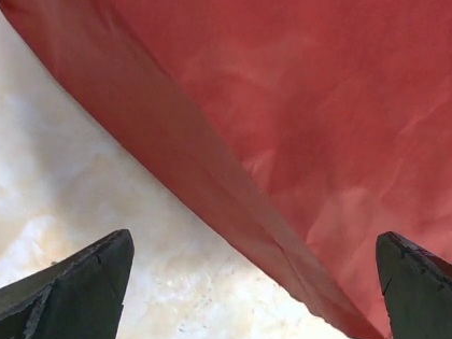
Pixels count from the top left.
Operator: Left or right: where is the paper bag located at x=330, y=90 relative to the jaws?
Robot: Right
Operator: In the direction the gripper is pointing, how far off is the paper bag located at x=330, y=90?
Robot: Around 2.8 inches
